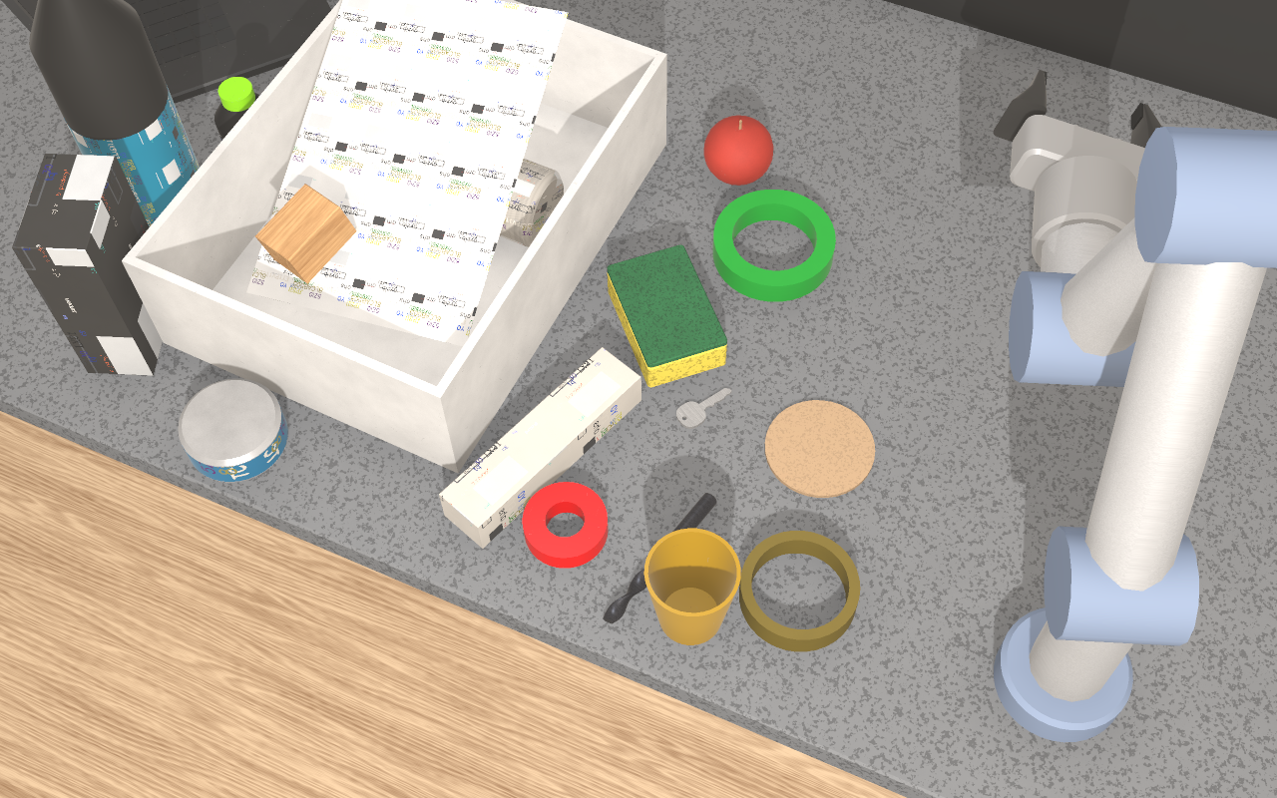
Q1. please estimate depth for the sponge at (666, 315)
[metres] Round it. Number only.
A1. 1.3

Q2. How far from the spot at pixel (229, 124) is the sponge at (666, 315)? [metres] Round it. Number only.
A2. 0.4

Q3. How far away from the viewer does the cup at (691, 584) sit? [metres] Round it. Number only.
A3. 1.2

Q4. Estimate, in the real 3D scene, the distance from the cup at (691, 584) to the spot at pixel (758, 162). [metres] Round it. Number only.
A4. 0.4

Q5. What's the distance from my viewpoint to the box at (541, 447)? [metres] Round it. Number only.
A5. 1.2

Q6. Work out how far the spot at pixel (758, 162) is from the camera's viewpoint. [metres] Round it. Number only.
A6. 1.3

